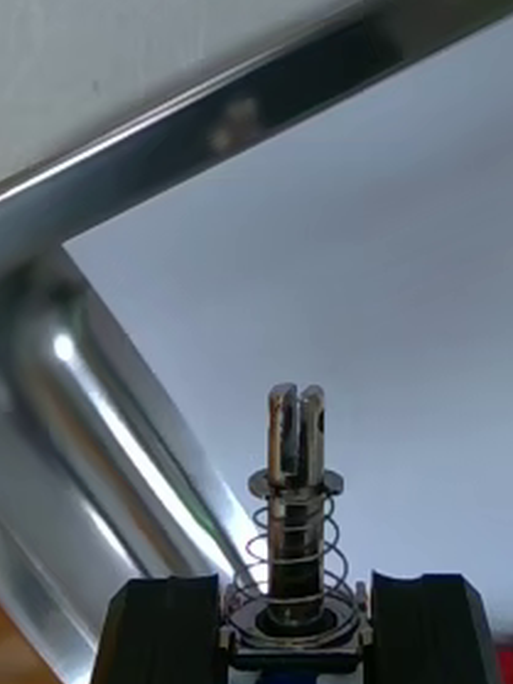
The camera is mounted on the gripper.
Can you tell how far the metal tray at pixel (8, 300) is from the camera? 165 mm
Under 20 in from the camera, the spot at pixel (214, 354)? yes
